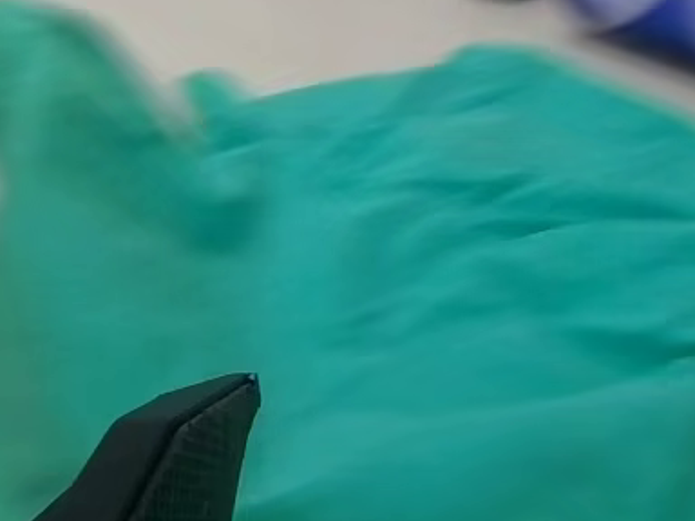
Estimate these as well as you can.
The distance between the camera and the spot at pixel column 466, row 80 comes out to 44.0 centimetres.
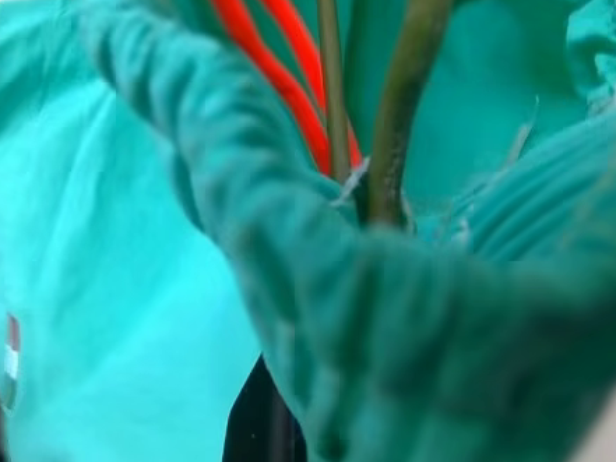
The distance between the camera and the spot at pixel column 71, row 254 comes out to 18.0 centimetres.
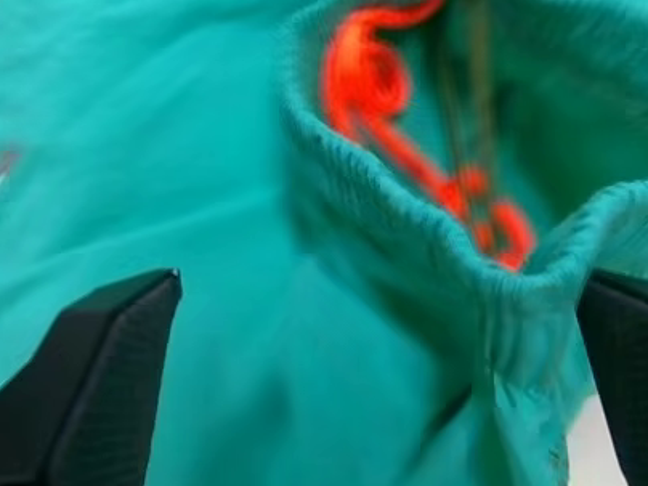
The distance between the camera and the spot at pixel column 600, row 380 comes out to 9.4 centimetres.
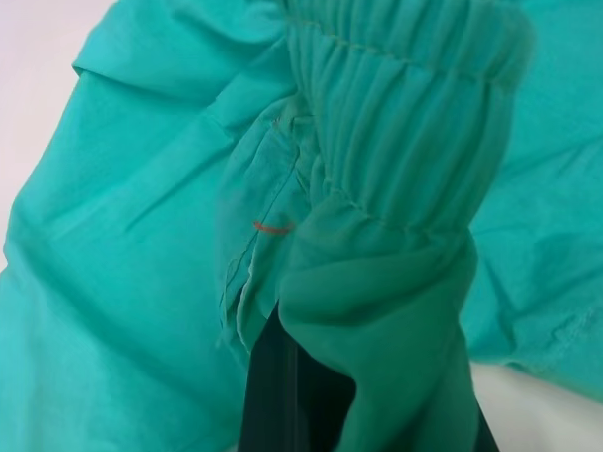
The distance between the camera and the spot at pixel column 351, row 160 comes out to 6.4 centimetres.
